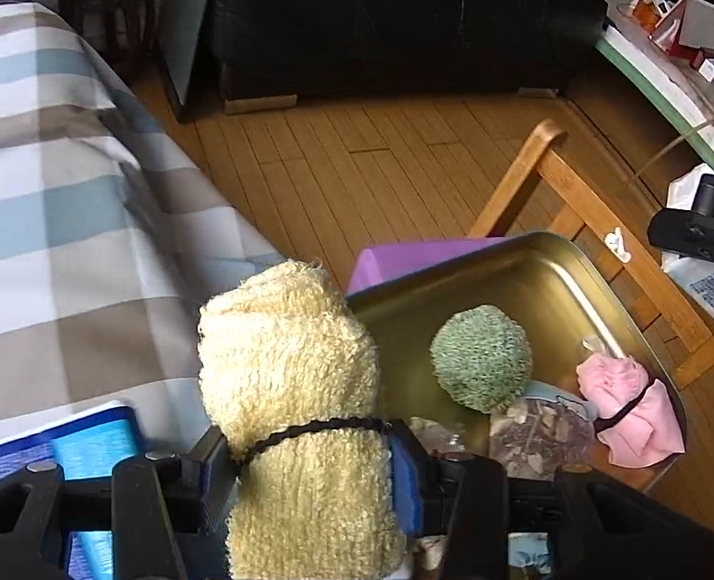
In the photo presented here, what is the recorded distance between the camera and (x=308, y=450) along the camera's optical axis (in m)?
0.122

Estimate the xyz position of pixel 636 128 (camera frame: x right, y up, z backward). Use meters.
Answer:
(0.845, 0.485, -1.420)

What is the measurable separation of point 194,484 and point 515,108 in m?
1.379

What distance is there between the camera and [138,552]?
2.48 inches

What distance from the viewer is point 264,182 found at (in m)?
0.962

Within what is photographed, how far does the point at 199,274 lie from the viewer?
1.542 feet

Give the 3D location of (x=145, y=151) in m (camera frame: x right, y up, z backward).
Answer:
(-0.228, 0.153, -0.544)

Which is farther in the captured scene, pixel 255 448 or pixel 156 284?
pixel 156 284

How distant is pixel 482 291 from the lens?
387mm

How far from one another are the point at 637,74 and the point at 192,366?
130.0 cm

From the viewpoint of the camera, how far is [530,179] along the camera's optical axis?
0.426 metres

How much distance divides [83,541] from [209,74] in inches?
39.60

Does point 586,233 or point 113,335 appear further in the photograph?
point 586,233

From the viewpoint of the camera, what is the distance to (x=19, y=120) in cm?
39.9

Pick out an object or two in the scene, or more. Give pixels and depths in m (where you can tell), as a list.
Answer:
- crinkled clear packet [541, 439]
- gold tin [591, 283]: 0.390 m
- pink scrunchie [631, 410]: 0.322 m
- green yarn ball [483, 359]: 0.303 m
- wooden chair [541, 174]: 0.416 m
- rolled yellow towel [302, 413]: 0.125 m

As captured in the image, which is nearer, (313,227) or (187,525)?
(187,525)

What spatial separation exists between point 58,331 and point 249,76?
2.620 feet

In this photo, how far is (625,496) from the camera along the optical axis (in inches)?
3.19
